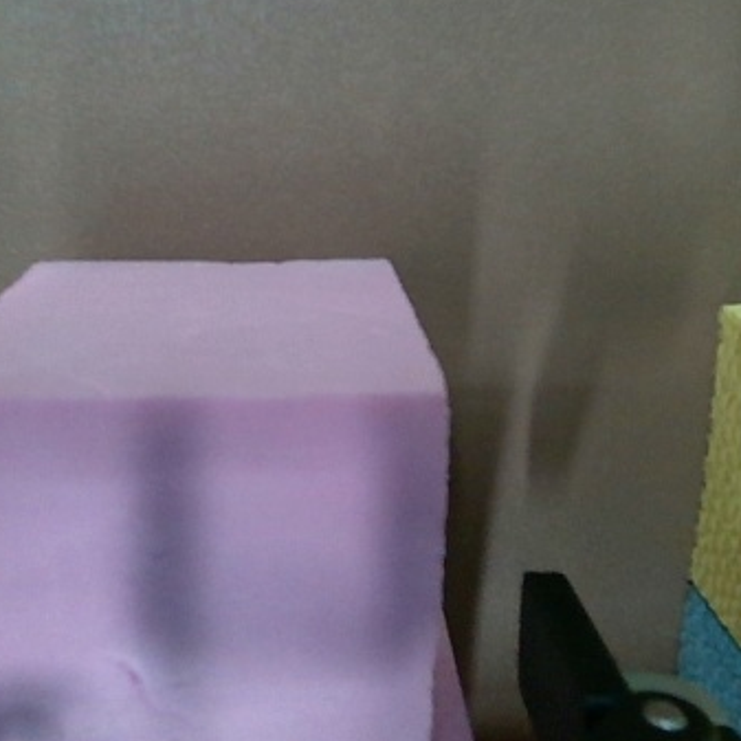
1. tool tip to the small matte pink foam cube, distance please
A rough figure will do.
3 inches
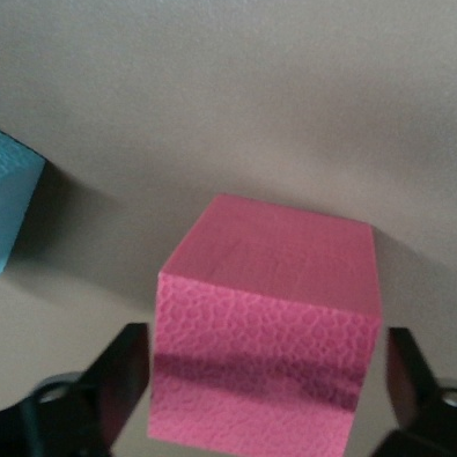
2. tool tip to the pink block at [267, 331], distance please
A rough figure will do.
2 inches
